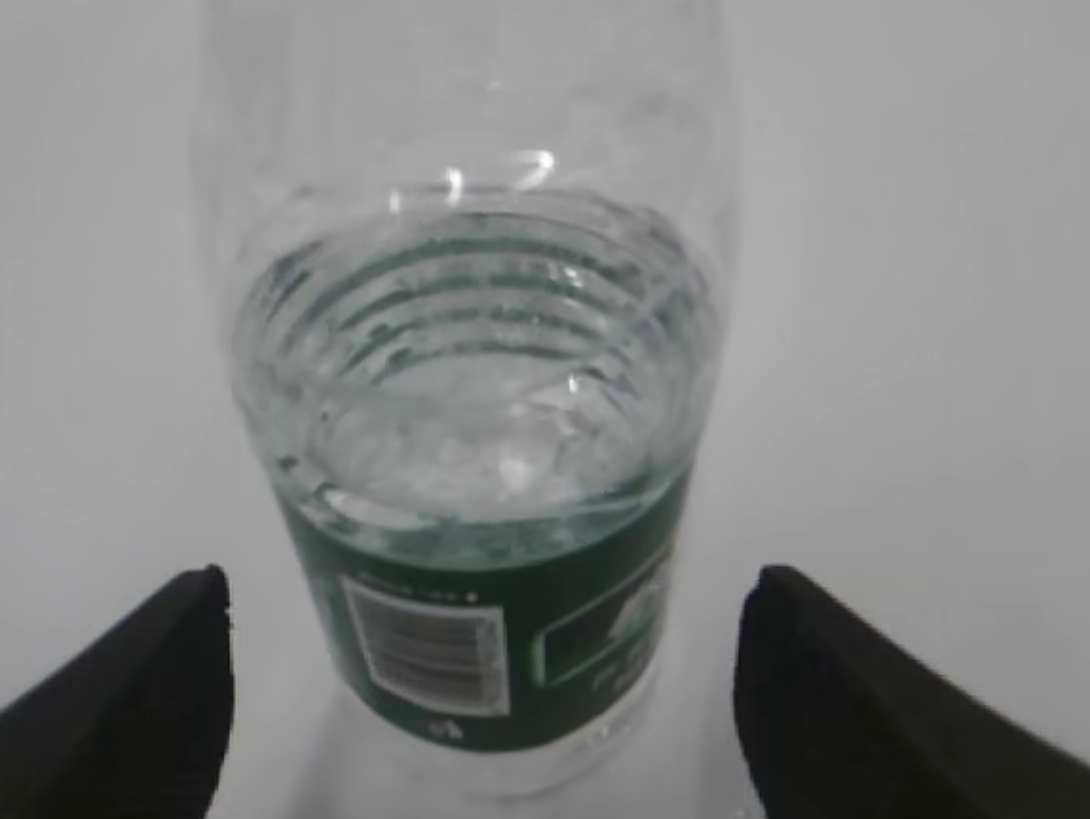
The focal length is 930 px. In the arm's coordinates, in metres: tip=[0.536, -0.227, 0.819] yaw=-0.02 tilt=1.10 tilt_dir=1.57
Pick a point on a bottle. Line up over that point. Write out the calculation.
Bottle: at (473, 422)
Where the gripper would land: (477, 603)
Gap right in the picture ~ -0.001 m
Gap up in the picture ~ 0.082 m
Picture right, in the arm's axes = (cos(yaw), sin(yaw)) = (cos(-0.02), sin(-0.02)) = (1.000, -0.020)
Picture up, in the arm's axes = (-sin(yaw), cos(yaw)) = (0.020, 1.000)
Move = gap right * picture right + gap up * picture up = -0.001 * (1.000, -0.020) + 0.082 * (0.020, 1.000) = (0.001, 0.082) m
New position = tip + move = (0.536, -0.227) + (0.001, 0.082) = (0.537, -0.145) m
Length of the move = sqrt(0.001**2 + 0.082**2) = 0.082 m
Already lined up (within 0.02 m)? 0.082 >= 0.02, so no
